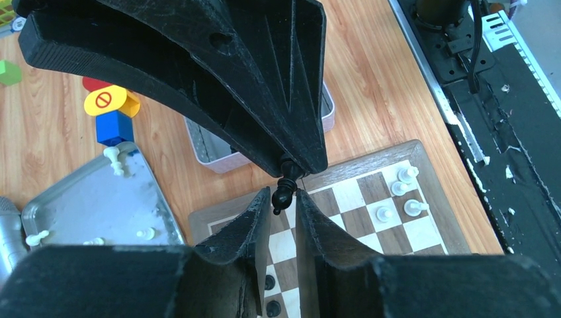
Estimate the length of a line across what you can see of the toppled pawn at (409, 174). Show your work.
Physical size ≈ 2.2 cm
Edges: (398, 177), (419, 172)
Apparent size = √((419 − 398)² + (177 − 172)²) = 22 px
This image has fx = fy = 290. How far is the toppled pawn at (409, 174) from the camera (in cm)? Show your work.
Depth = focal length × physical size / apparent size = 290 × 2.2 / 22 = 29.0 cm
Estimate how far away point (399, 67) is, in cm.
37.7
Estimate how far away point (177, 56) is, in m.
0.119
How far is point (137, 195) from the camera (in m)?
0.381
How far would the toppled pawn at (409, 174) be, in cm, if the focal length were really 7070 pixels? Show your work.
Depth = focal length × physical size / apparent size = 7070 × 2.2 / 22 = 707.0 cm
